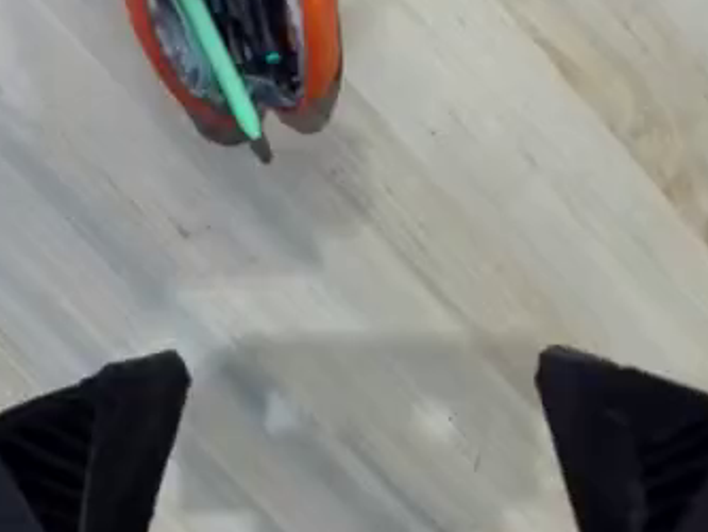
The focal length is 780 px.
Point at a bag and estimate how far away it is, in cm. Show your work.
Position in the image: (302, 30)
Edges: (143, 54), (341, 54)
Apparent size = 341 - 143 = 198 px
Actual size ≈ 8.5 cm
Depth = focal length · actual size / apparent size = 780 · 8.5 / 198 = 33.5 cm
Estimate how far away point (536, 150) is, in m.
0.429
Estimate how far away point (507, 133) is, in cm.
42.7
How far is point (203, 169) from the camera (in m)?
0.409
